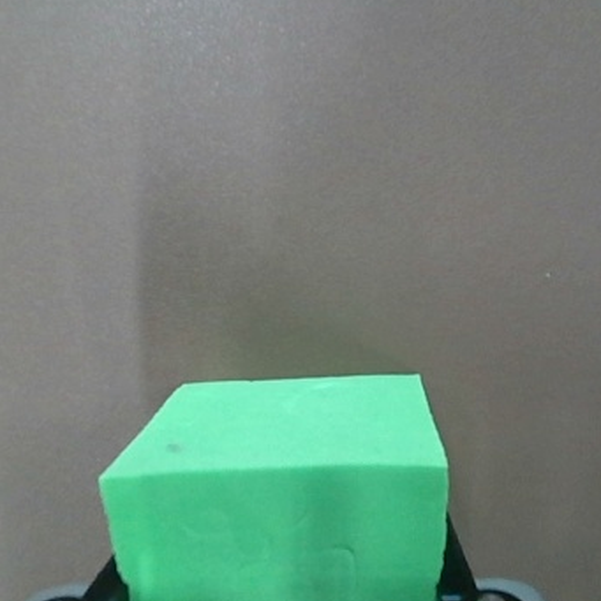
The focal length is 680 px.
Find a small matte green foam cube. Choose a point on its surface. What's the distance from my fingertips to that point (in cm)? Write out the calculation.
Where the fingertips would meet: pixel (294, 540), depth ~ 16.4 cm
Small matte green foam cube: pixel (274, 508), depth ~ 11.6 cm
Ahead = object depth - fingertip depth = 11.6 - 16.4 = -4.8 cm
Right of the fingertips ~ 0.0 cm
Down from the fingertips ~ -2.3 cm
Total distance = sqrt(ahead**2 + right**2 + down**2) = sqrt((-4.8)**2 + 0.0**2 + (-2.3)**2) = 5.3 cm
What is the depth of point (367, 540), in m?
0.117
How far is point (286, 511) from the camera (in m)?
0.116
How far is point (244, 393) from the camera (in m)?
0.164
